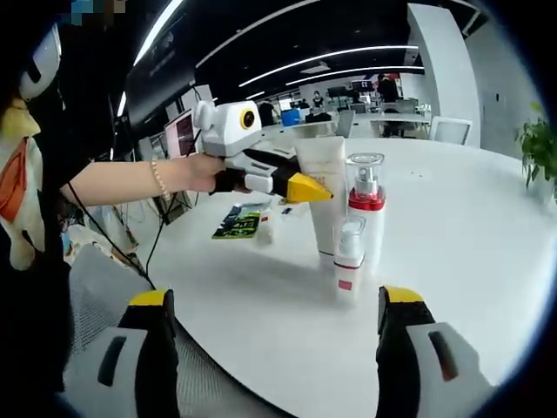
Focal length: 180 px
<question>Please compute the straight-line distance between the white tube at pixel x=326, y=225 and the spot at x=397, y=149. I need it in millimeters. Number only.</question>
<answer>713</answer>
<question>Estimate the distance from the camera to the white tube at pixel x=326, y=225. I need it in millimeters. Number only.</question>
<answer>224</answer>
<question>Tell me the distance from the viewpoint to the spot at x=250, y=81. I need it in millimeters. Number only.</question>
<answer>4505</answer>
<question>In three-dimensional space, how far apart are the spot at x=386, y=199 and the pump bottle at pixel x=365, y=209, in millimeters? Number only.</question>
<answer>268</answer>
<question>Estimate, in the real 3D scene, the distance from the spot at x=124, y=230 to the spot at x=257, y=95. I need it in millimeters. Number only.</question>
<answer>5078</answer>
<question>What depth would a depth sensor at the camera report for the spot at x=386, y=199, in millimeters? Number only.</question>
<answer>373</answer>
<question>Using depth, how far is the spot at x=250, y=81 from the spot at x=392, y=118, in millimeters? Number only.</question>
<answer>4380</answer>
